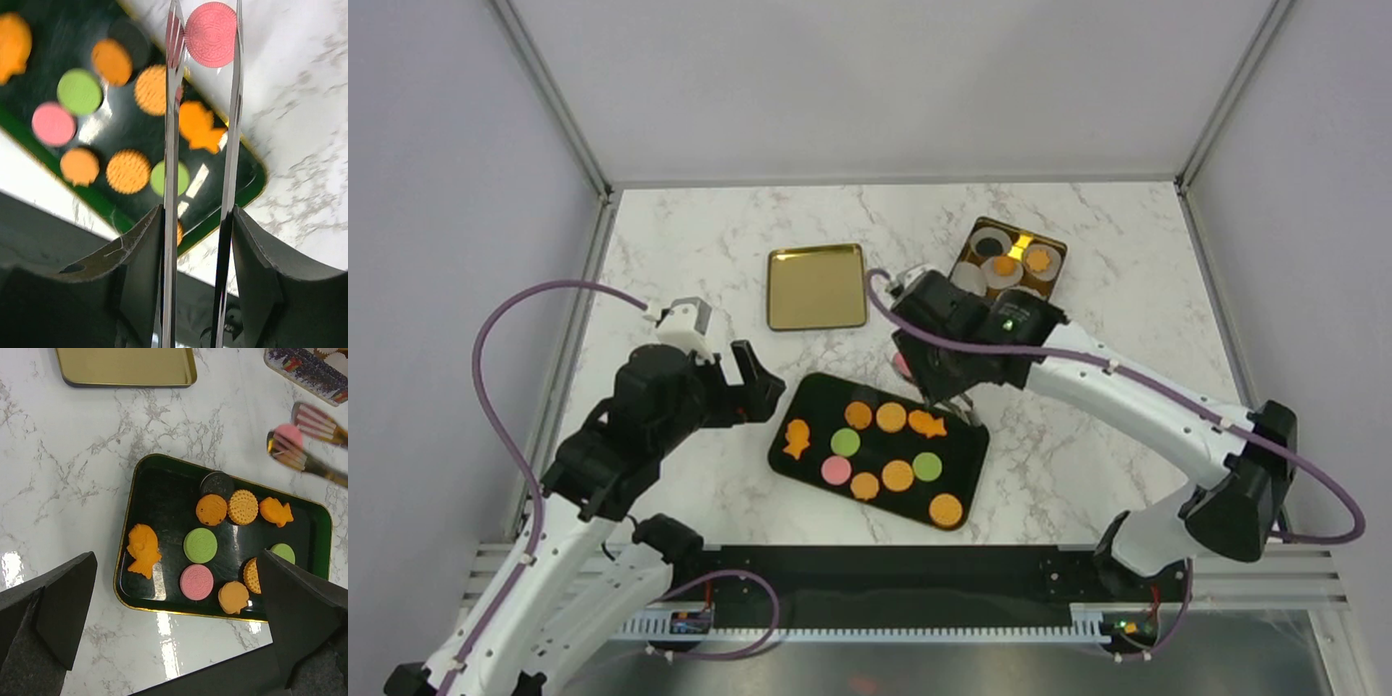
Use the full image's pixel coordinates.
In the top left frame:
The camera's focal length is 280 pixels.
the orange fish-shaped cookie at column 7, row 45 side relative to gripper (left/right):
Left.
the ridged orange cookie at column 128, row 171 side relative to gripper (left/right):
Left.
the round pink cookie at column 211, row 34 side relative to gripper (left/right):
Right.
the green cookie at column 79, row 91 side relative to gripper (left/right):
Left.
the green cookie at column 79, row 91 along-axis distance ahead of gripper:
6.8 inches.
